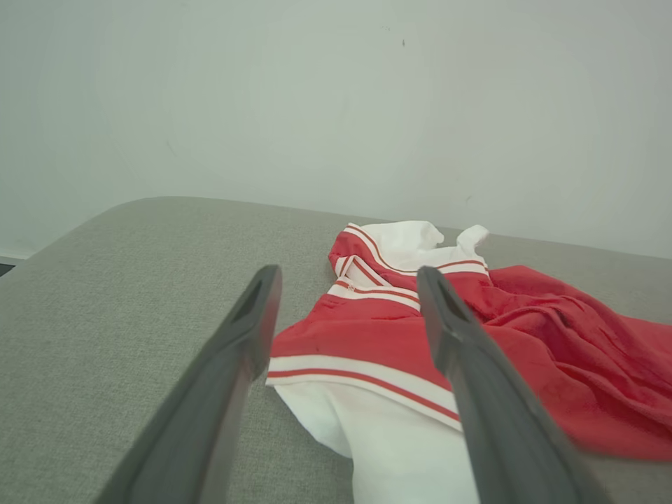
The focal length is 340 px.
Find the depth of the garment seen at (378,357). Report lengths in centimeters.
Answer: approx. 20.3 centimeters
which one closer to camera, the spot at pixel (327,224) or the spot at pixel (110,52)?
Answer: the spot at pixel (327,224)
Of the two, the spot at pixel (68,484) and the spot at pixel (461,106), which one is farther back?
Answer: the spot at pixel (461,106)
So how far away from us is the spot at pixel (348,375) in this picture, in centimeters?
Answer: approx. 19.9 centimeters
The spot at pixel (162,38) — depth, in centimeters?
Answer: approx. 56.3 centimeters
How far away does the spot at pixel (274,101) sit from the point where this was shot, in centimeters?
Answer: approx. 60.1 centimeters
